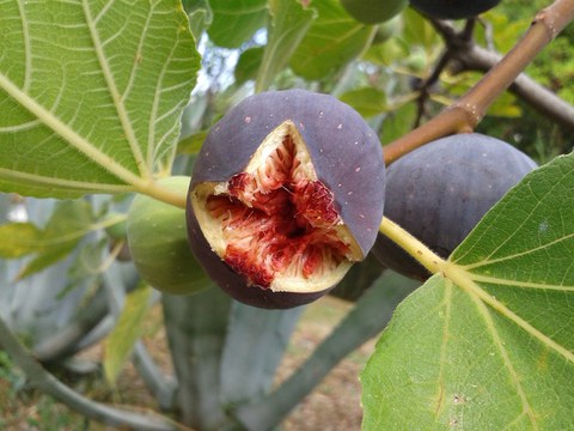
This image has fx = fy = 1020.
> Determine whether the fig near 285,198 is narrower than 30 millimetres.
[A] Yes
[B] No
[B] No
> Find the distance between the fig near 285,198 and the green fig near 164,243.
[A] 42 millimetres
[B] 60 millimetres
[B] 60 millimetres
